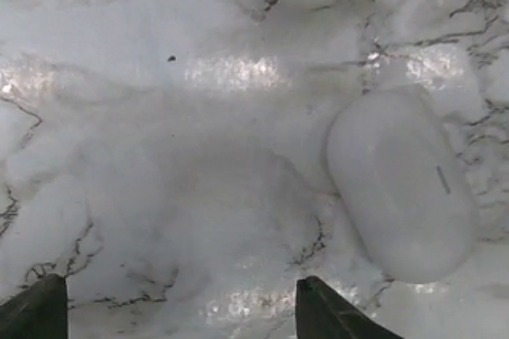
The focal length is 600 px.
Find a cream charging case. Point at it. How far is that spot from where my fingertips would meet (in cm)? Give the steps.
Where the fingertips would meet: at (181, 290), depth ≈ 14.9 cm
Cream charging case: at (405, 193), depth ≈ 19.0 cm
Forward = object depth - fingertip depth = 19.0 - 14.9 = 4.1 cm
Right of the fingertips ≈ 6.9 cm
Down from the fingertips ≈ -2.6 cm
Distance = sqrt(forward^2 + right^2 + down^2) = sqrt(4.1^2 + 6.9^2 + (-2.6)^2) = 8.4 cm
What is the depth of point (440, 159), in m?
0.190
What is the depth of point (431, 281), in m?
0.206
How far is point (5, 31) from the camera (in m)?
0.177
